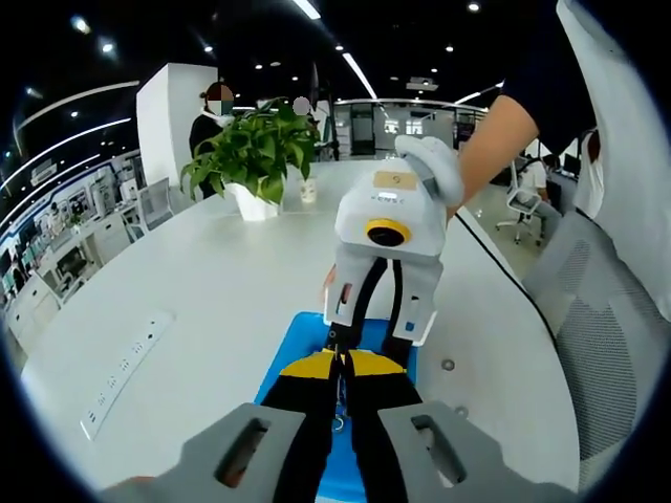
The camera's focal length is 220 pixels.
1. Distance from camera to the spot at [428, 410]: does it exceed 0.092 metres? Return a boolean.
false
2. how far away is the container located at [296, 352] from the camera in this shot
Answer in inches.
Looks like 8.0 inches.
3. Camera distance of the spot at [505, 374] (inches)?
That's 6.6 inches.
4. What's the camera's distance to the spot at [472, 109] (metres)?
About 4.310 metres from the camera.
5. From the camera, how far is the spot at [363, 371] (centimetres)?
The depth is 8.6 centimetres.
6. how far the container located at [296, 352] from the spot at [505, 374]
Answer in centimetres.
Just about 23.6 centimetres.
